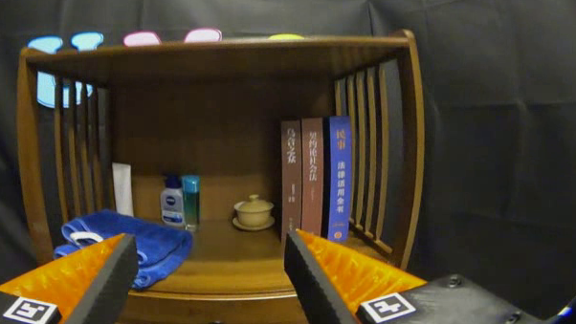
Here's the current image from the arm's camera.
3D dist the spot at pixel 173,118 to the spot at pixel 132,185: 22 cm.
farther one between the spot at pixel 432,158 and the spot at pixel 101,205: The spot at pixel 432,158.
more distant of the spot at pixel 373,256 / the spot at pixel 173,118: The spot at pixel 173,118.
the spot at pixel 129,191 depth from viewpoint: 61 cm.
straight-line distance the spot at pixel 129,191 to the spot at pixel 432,158: 92 cm.
